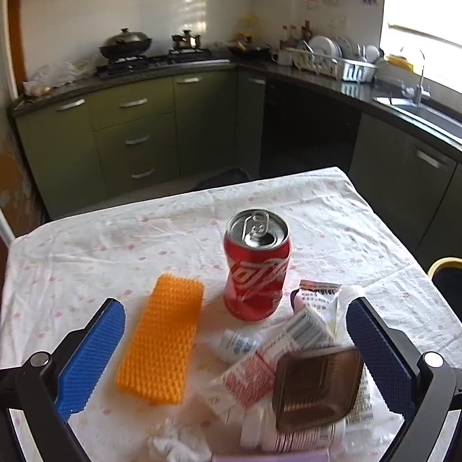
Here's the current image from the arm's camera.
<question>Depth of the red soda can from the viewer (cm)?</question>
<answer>23.0</answer>
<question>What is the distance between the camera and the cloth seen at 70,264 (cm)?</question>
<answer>33.2</answer>
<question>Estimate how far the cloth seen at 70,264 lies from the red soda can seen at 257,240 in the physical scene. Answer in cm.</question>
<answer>27.0</answer>
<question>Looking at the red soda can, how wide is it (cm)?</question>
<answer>5.2</answer>
